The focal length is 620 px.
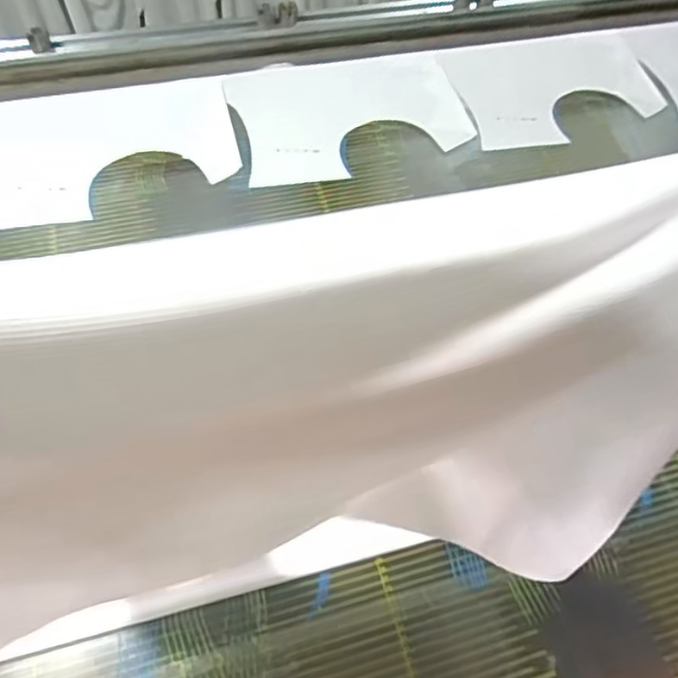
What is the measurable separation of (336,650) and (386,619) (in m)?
0.060

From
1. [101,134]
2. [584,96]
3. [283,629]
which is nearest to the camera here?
[283,629]

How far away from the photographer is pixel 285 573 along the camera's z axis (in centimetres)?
65.6

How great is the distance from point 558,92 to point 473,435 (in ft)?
3.147

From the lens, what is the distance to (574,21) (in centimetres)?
137.9

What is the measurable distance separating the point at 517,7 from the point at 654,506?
1.095 meters

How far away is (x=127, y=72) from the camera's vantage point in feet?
3.989

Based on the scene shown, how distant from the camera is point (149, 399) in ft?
1.318

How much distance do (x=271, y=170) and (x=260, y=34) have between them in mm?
391

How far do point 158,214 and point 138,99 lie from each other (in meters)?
0.301

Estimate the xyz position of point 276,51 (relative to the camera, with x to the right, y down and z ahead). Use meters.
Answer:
(-0.126, -0.580, 1.245)

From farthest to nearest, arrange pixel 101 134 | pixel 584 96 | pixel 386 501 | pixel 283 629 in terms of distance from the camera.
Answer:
pixel 584 96 > pixel 101 134 > pixel 283 629 > pixel 386 501

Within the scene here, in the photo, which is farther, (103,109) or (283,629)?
(103,109)

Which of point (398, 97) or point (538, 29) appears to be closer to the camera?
point (398, 97)

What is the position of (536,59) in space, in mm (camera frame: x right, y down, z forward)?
(389, -549, 1213)

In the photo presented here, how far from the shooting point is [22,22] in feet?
6.687

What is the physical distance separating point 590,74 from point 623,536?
3.033 feet

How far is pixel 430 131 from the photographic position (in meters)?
1.100

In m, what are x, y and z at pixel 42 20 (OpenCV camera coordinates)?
(-0.977, -1.051, 2.036)

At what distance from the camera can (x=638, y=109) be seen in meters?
1.157

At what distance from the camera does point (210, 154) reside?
102.7cm

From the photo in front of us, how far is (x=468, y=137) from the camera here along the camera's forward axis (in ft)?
3.574

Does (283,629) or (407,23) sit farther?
(407,23)
